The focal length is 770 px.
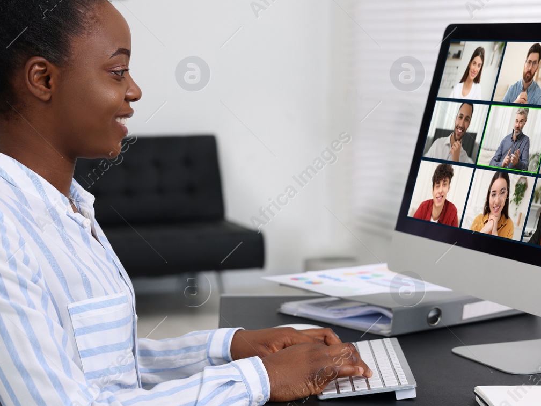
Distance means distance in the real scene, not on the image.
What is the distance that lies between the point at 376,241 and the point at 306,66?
3.77 feet

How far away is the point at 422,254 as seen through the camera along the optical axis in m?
1.35

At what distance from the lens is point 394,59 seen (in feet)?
13.5

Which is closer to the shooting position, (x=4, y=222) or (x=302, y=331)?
(x=4, y=222)

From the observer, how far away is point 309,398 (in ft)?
3.38

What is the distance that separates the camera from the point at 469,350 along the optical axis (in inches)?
47.9

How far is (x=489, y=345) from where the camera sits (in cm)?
124

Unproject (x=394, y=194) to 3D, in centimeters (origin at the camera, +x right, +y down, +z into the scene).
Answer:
(68, -5, 415)

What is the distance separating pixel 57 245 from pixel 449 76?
77 cm

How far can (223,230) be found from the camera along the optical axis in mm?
4057

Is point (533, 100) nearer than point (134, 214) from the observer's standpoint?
Yes

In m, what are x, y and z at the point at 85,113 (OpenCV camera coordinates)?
(-0.25, -0.12, 1.03)

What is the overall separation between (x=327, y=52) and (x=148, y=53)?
3.59 ft

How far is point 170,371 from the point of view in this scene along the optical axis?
1217mm

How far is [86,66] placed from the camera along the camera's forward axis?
3.37ft

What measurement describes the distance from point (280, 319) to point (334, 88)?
3.37 metres

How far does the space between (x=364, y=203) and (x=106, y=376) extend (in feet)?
11.7

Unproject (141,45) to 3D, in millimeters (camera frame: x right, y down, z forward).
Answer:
(-719, -879, 4290)

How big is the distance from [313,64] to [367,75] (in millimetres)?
431

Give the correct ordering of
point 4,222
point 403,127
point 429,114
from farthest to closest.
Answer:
point 403,127
point 429,114
point 4,222

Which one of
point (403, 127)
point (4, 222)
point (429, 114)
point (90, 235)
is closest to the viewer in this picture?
point (4, 222)

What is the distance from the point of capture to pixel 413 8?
395cm

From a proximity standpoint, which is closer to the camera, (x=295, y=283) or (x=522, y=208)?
(x=522, y=208)
